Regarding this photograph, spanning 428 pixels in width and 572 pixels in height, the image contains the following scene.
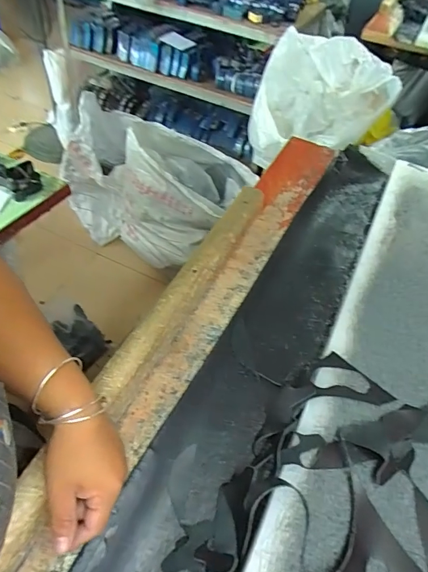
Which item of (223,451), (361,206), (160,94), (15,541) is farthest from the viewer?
(160,94)

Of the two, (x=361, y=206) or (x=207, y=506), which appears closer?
(x=207, y=506)

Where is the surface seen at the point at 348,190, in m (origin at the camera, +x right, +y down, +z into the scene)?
(0.281, -0.199, 0.847)

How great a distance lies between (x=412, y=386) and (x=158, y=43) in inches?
58.69

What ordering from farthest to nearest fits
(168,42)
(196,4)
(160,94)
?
1. (160,94)
2. (168,42)
3. (196,4)

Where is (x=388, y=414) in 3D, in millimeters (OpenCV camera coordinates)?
(213, 156, 497)

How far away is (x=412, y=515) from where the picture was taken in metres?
0.425

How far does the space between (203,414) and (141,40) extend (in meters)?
1.490

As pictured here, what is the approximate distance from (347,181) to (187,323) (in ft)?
1.653

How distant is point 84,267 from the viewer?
193.2cm

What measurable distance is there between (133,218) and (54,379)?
141.0 centimetres

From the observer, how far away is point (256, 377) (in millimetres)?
548

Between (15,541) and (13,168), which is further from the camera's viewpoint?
(13,168)

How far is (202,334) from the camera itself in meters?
0.572

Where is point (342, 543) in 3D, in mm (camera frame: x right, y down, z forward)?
(127, 254, 402)

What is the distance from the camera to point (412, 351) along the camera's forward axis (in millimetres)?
563

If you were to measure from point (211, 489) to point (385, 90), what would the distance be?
56.48 inches

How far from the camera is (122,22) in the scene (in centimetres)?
154.1

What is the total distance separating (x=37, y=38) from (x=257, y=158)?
1166mm

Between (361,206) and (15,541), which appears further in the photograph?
(361,206)

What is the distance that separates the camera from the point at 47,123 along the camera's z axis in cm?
215.1

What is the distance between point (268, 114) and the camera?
1.351 m

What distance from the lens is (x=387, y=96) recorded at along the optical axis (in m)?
1.408
